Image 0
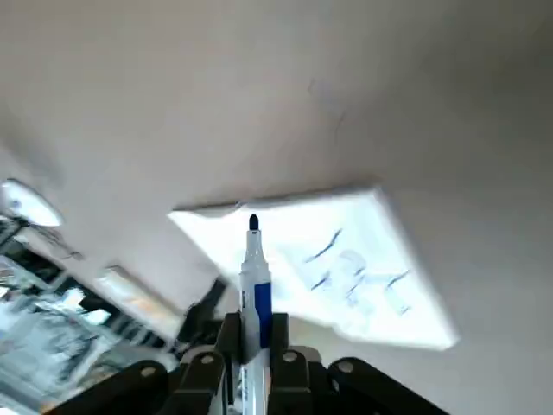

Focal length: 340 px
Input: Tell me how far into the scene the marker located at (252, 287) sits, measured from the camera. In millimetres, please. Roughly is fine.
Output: 140
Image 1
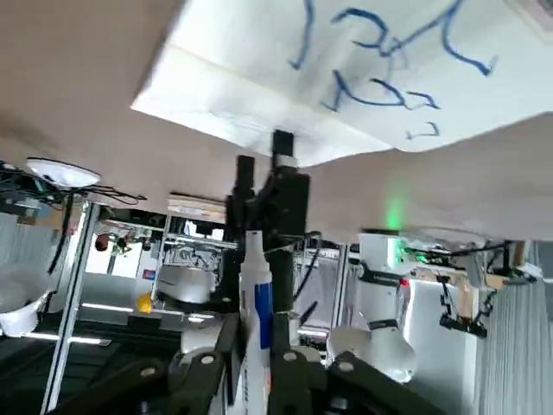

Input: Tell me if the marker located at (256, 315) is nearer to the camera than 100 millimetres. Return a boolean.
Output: False
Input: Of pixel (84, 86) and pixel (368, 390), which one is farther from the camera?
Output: pixel (84, 86)
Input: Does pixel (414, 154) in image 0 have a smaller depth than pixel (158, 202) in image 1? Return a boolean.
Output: True
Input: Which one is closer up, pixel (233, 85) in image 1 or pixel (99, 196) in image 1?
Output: pixel (233, 85) in image 1
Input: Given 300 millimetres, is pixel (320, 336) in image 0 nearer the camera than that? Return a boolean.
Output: False
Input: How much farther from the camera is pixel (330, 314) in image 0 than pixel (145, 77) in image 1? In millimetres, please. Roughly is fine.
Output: 144
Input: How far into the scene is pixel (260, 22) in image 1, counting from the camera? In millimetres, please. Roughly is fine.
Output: 170
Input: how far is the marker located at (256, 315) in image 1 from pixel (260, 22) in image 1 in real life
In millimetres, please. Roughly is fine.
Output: 144
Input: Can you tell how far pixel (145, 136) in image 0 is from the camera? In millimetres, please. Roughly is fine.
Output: 327
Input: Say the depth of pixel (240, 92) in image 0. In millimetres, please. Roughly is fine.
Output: 229
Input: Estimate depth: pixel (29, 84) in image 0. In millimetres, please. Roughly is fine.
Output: 360
